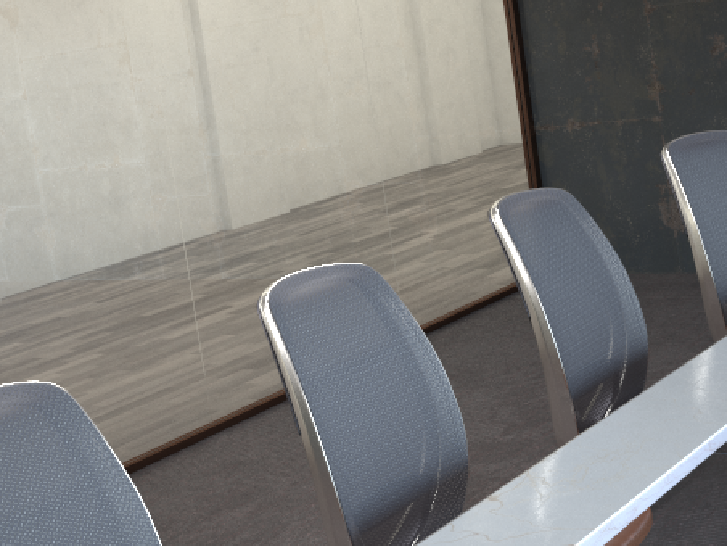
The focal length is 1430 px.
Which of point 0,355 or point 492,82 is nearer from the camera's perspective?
point 0,355

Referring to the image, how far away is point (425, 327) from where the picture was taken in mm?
7629

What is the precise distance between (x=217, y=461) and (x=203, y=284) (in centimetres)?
82

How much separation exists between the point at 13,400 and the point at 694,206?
2617mm

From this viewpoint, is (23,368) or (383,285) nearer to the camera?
(383,285)

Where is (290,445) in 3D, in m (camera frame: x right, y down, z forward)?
(-0.31, 0.71, 5.96)

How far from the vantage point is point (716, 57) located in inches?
312

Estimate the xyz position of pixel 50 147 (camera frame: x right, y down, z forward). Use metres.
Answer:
(-1.23, -0.49, 5.52)

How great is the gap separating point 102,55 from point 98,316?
1068 mm

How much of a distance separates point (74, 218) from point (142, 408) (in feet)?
2.84

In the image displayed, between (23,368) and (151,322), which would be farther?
(151,322)

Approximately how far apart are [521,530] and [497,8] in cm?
615

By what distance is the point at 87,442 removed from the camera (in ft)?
7.87

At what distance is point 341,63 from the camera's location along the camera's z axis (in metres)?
7.11

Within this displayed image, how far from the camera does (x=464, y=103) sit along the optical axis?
317 inches

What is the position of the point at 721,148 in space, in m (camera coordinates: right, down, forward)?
(1.12, -0.39, 4.59)

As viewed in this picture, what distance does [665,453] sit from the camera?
290 cm

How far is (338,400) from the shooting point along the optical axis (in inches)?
114

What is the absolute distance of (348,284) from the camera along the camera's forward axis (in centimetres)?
309

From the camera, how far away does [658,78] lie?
320 inches

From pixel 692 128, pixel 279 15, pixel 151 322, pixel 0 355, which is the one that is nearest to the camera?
pixel 0 355

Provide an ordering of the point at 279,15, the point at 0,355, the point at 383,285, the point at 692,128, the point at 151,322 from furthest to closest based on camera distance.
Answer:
the point at 692,128 > the point at 279,15 > the point at 151,322 > the point at 0,355 > the point at 383,285

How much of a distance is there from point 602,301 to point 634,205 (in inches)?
185
